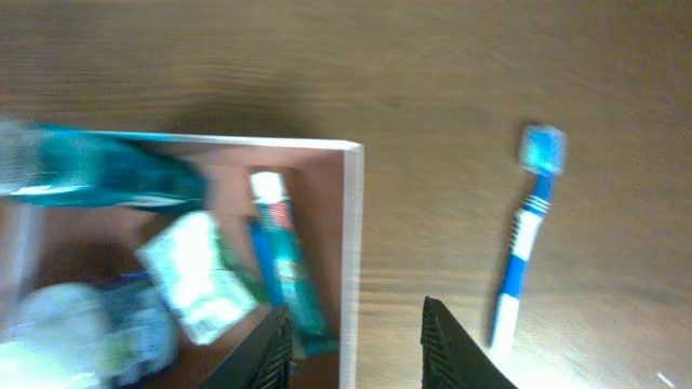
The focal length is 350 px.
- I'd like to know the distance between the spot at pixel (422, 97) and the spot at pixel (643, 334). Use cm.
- Approximately 26.3 centimetres.
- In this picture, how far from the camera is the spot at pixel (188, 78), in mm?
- 304 millimetres, roughly.
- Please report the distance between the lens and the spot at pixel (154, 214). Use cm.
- The depth is 28.7 centimetres.
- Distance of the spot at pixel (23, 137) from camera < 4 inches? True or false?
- false
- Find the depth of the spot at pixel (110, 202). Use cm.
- About 18.6 centimetres.
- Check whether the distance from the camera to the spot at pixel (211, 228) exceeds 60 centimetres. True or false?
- false
